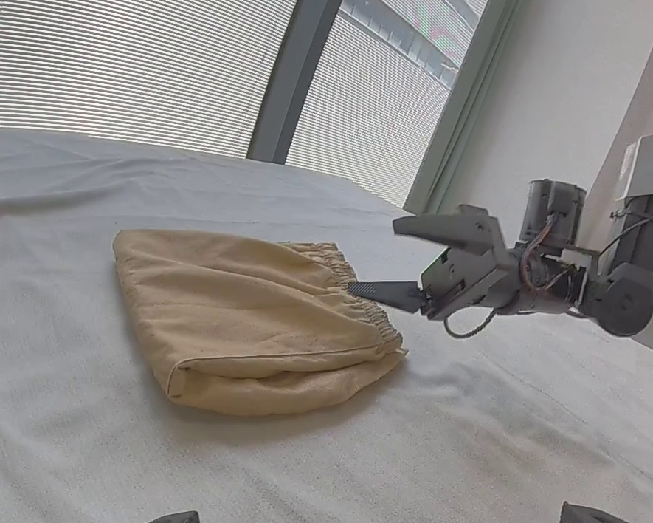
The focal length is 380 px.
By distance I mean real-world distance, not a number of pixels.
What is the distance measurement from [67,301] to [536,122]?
2.167 metres

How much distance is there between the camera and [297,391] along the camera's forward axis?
257mm

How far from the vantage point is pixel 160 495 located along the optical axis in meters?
0.172

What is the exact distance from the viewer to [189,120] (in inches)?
51.32

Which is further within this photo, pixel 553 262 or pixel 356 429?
pixel 553 262

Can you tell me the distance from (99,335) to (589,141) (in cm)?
216.3

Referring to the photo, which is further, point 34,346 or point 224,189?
point 224,189

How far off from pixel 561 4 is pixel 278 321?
239.1cm

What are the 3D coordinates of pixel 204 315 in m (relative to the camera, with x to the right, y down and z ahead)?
(-0.092, 0.039, 0.281)

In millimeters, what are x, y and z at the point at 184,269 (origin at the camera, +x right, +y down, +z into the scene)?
(-122, 5, 322)

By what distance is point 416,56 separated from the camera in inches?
68.19

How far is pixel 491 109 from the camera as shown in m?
1.965

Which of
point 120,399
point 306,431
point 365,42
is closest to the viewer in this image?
point 120,399

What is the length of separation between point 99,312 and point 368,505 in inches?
10.05

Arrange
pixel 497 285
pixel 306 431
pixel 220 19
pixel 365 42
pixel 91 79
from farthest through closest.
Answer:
1. pixel 365 42
2. pixel 220 19
3. pixel 91 79
4. pixel 497 285
5. pixel 306 431

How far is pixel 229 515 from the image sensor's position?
0.174 metres

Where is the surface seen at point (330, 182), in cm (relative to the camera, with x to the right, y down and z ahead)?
(1.1, -29.7, 143.8)

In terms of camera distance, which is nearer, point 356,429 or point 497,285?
point 356,429

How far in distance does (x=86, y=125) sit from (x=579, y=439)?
4.511 feet

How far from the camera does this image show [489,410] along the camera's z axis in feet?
1.116

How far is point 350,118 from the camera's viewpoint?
1.684 m

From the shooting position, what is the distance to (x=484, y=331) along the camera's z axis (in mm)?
514

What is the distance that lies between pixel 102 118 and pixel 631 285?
1.333m
